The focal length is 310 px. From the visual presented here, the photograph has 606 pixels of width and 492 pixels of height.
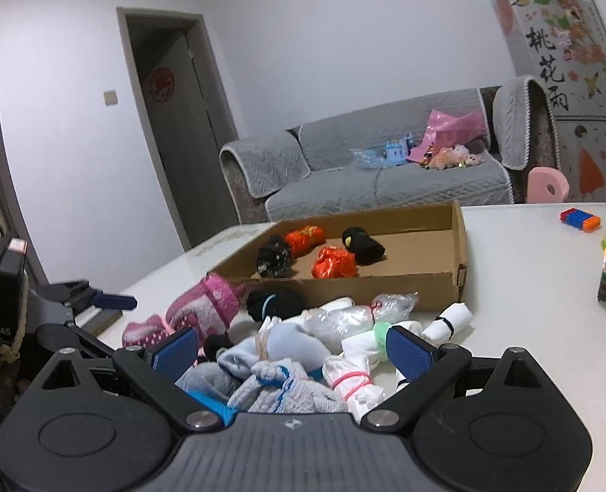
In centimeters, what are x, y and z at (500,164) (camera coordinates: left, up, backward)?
(-79.6, 33.5, -101.9)

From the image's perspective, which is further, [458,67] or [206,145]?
[206,145]

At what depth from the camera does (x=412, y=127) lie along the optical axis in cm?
152.8

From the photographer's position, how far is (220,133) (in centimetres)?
224.8

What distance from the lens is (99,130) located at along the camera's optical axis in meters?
1.319

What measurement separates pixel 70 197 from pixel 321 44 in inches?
69.03

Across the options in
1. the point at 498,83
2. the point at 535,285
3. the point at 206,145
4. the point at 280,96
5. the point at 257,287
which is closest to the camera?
the point at 535,285

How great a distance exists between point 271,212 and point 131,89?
116.4 centimetres

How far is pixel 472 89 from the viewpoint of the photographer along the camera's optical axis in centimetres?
131.5

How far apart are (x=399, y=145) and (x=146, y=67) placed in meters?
2.324

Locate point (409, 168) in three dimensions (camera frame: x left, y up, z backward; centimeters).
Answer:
(-50.1, 36.9, -135.6)

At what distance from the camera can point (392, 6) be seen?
1378mm

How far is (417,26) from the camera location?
1.370 meters

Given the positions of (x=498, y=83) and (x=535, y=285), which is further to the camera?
(x=498, y=83)

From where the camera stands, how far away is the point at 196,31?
191.4 cm

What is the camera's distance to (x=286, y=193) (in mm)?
1614

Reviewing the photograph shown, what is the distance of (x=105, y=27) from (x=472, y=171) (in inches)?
84.07

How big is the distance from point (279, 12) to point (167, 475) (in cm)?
237.5

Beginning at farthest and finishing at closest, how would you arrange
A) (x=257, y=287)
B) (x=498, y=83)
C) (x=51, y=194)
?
(x=498, y=83), (x=51, y=194), (x=257, y=287)

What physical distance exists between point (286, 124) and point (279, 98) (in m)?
0.206

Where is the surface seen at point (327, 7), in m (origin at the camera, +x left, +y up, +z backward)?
(-0.177, 1.569, -1.555)

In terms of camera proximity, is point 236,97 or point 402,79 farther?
point 236,97

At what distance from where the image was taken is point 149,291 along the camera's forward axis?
21.77 inches
